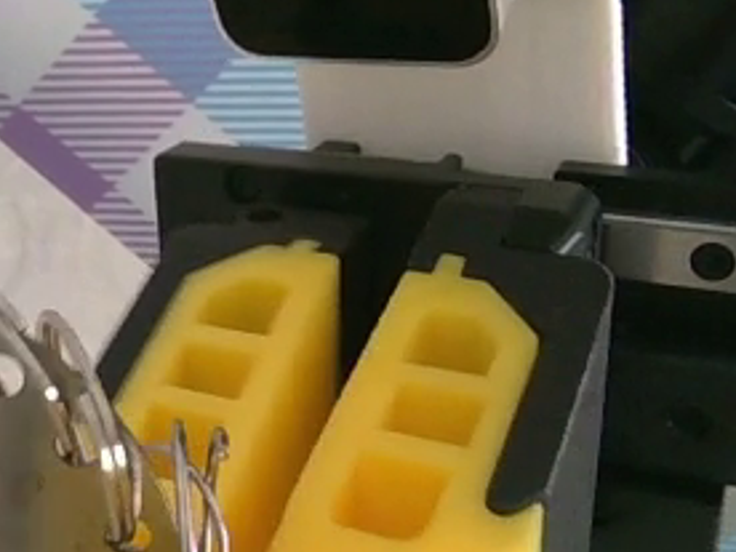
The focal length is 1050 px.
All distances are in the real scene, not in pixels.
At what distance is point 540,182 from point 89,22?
22.83 inches

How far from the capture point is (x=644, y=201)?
160 mm

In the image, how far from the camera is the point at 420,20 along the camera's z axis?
5.71 inches

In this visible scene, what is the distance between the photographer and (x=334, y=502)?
0.114m

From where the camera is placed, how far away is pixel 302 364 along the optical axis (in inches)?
5.24

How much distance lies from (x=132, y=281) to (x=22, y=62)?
17.7cm

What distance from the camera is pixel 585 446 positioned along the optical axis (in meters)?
0.128

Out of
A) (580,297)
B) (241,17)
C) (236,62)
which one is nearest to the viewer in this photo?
(580,297)

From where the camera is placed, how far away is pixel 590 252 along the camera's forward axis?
152mm

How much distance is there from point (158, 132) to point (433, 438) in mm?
617

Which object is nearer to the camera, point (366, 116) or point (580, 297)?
point (580, 297)

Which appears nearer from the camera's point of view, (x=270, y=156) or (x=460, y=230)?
(x=460, y=230)

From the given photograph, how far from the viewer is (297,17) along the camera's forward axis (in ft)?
0.493

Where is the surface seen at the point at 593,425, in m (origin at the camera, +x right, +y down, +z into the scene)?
(0.026, 0.018, 0.132)

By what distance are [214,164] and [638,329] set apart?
6.9cm

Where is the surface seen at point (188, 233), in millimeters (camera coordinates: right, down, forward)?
(-26, -6, 150)

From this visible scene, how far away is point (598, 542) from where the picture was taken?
17.0cm

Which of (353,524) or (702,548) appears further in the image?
(702,548)

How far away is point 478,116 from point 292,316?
0.050 metres

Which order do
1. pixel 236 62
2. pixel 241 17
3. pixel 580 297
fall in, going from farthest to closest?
1. pixel 236 62
2. pixel 241 17
3. pixel 580 297

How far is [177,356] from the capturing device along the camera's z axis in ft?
0.431

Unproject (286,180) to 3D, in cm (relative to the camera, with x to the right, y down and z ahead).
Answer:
(-1.3, -1.5, 16.3)

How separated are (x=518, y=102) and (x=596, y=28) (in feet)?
0.056
